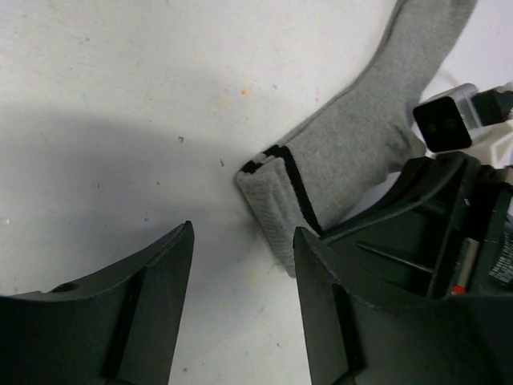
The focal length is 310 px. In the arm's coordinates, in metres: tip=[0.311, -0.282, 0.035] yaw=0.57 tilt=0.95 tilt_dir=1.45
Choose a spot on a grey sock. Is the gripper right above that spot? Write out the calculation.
Grey sock: at (305, 182)
Where the gripper would land: (214, 220)
Error right in the picture ≈ 0.065 m
Error up in the picture ≈ 0.014 m
Picture right, in the arm's axes = (cos(yaw), sin(yaw)) = (cos(0.57), sin(0.57)) = (0.842, 0.540)
Picture up, in the arm's axes = (-sin(yaw), cos(yaw)) = (-0.540, 0.842)
Move = error right × picture right + error up × picture up = 0.065 × (0.842, 0.540) + 0.014 × (-0.540, 0.842) = (0.047, 0.047) m
New position = tip + move = (0.311, -0.282) + (0.047, 0.047) = (0.358, -0.235) m
Length of the move = √(0.047² + 0.047²) = 0.066 m
Lined up (within 0.02 m)? 0.066 ≥ 0.02, so no
